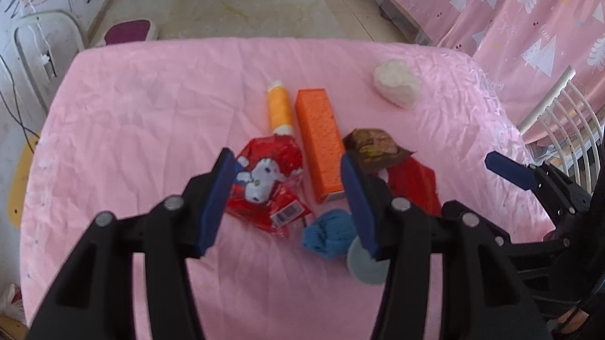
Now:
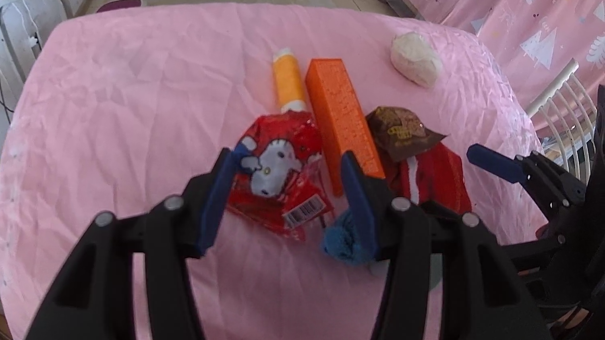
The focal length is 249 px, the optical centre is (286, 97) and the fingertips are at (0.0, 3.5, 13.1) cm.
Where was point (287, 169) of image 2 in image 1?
[273, 181]
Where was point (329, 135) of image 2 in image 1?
[311, 152]
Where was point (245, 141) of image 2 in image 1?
[240, 159]
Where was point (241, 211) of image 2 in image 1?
[237, 213]
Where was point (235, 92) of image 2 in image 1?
[236, 117]
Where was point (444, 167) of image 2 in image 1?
[415, 179]
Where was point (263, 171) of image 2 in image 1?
[254, 182]
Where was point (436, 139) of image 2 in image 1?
[405, 156]
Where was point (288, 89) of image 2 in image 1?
[278, 115]
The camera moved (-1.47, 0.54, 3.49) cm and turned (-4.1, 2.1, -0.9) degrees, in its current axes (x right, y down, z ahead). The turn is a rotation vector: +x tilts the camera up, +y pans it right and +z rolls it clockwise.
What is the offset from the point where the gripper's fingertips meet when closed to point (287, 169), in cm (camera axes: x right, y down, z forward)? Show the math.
Match in image 1: (273, 181)
Lens distortion: small
With the camera's turn undone = (273, 181) rotated by (4.1, -2.1, 0.9) degrees = (263, 162)
Disparity in x = 263 - 287 = -24 px
Pixels from centre = 263 - 286 = -23 px
Depth = (focal length · move right - pixels from centre · move ahead) / disparity = (249 · (-1.47) - (-23) · 3.49) / (-24) = (-366.03 - (-80.27)) / (-24) = -285.76 / (-24) = 11.9 cm
Right of the camera = (x - centre x) · depth / focal length = (287 - 286) · 11.9 / 249 = 0.0 cm
Down from the camera = (y - centre y) · depth / focal length = (169 - 97) · 11.9 / 249 = 3.4 cm
From the fingertips = (right, down, depth) - fingertips = (0.0, 3.4, 11.9) - (0.0, 3.5, 13.1) = (0.0, -0.1, -1.2) cm
If I closed now, would that point be between the fingertips? yes
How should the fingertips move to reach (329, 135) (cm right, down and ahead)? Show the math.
Match in image 1: (311, 152)
Lens distortion: small
With the camera's turn undone = (311, 152) rotated by (4.1, -2.1, 0.9) degrees = (301, 134)
Disparity in x = 301 - 329 = -28 px
Pixels from centre = 301 - 286 = 15 px
Depth = (focal length · move right - pixels from centre · move ahead) / disparity = (249 · (-1.47) - 15 · 3.49) / (-28) = (-366.03 - 52.35) / (-28) = -418.38 / (-28) = 14.9 cm
Right of the camera = (x - centre x) · depth / focal length = (329 - 286) · 14.9 / 249 = 2.6 cm
Down from the camera = (y - centre y) · depth / focal length = (135 - 97) · 14.9 / 249 = 2.3 cm
From the fingertips = (right, down, depth) - fingertips = (2.6, 2.3, 14.9) - (0.0, 3.5, 13.1) = (2.6, -1.2, 1.8) cm
If I closed now, would that point be between the fingertips? no
